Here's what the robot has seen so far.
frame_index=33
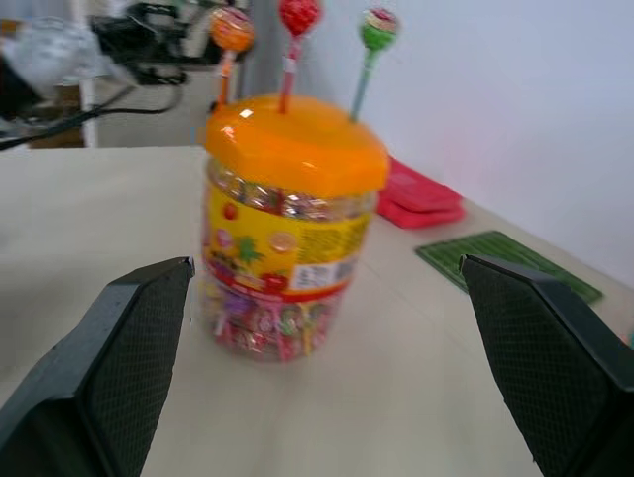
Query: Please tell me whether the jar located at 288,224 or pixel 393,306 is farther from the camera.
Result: pixel 393,306
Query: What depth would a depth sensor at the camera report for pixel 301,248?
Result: around 28.7 cm
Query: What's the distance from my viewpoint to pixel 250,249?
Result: around 29.0 cm
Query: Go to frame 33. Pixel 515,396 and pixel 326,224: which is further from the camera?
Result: pixel 326,224
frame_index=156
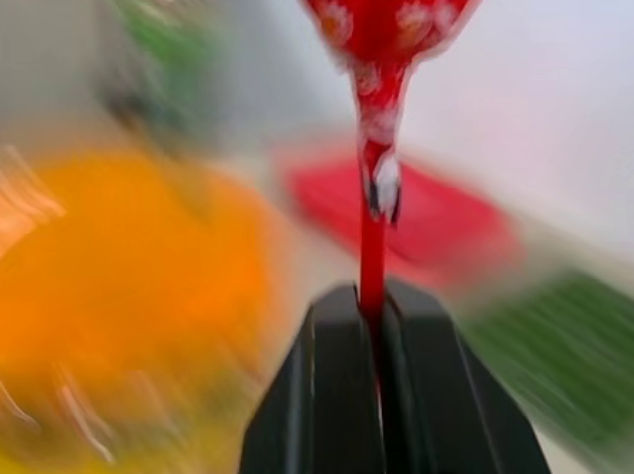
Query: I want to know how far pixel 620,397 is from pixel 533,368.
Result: around 6.7 cm
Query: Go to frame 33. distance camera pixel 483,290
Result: around 9.2 cm
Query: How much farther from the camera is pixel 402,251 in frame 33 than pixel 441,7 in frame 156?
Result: 47.8 cm
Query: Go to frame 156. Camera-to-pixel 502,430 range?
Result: around 6.1 cm
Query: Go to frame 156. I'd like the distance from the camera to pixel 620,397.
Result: around 41.9 cm
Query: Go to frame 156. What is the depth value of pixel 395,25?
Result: around 7.7 cm
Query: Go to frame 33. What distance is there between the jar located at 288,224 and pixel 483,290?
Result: around 19.3 cm
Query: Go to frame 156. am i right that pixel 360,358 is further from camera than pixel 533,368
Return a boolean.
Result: false
